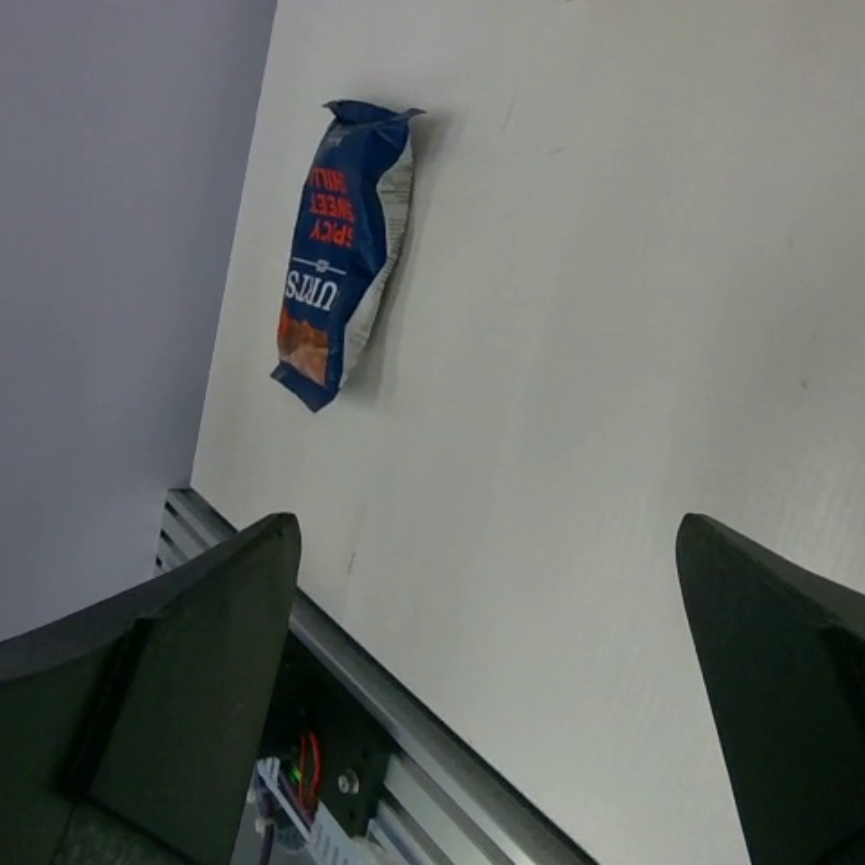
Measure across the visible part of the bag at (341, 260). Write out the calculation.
Real size ≈ 18.8 cm
Opposite edges: (309, 405), (377, 106)
Size in the image = √((377 - 309)² + (405 - 106)²) = 307 px
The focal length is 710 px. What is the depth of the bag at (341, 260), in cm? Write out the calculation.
Depth = focal length × real size / size in the image = 710 × 18.8 / 307 = 43.5 cm
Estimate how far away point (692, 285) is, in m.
0.28
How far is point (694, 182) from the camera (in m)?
0.29
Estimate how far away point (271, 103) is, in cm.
58.5
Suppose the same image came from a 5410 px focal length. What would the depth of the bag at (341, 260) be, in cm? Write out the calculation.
Depth = focal length × real size / size in the image = 5410 × 18.8 / 307 = 331.3 cm
